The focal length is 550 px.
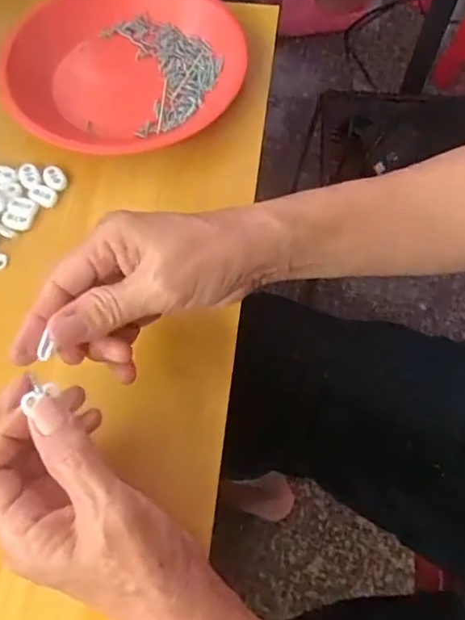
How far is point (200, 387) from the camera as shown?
14.52 inches

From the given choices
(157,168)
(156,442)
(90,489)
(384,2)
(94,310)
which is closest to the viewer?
(90,489)

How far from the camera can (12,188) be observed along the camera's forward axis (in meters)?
0.404

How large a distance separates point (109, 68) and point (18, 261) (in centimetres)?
19.6

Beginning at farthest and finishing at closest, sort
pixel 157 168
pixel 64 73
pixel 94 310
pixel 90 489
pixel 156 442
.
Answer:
pixel 64 73, pixel 157 168, pixel 156 442, pixel 94 310, pixel 90 489

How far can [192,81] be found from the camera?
448mm

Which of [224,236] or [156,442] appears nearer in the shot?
[224,236]

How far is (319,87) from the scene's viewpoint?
1178 millimetres

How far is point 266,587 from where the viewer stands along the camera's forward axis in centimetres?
77.7

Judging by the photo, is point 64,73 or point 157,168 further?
point 64,73

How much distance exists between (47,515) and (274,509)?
60.0 cm

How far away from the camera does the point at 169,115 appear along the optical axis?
437 mm

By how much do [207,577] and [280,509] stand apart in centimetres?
56.1

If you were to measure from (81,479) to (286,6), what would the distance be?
1157 millimetres

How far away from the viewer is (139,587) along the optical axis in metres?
0.243

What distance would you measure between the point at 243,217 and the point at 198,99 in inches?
7.37

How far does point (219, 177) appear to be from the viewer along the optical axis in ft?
1.347

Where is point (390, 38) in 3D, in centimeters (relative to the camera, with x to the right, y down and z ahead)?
(34.4, -59.1, 117.3)

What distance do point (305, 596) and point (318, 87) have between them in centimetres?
97.5

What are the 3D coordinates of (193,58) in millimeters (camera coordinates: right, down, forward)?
(-33, -215, 459)

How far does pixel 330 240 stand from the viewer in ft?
1.045

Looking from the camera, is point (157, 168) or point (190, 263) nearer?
point (190, 263)

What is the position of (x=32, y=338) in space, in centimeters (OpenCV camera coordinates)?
(-10.4, 1.5, 28.5)
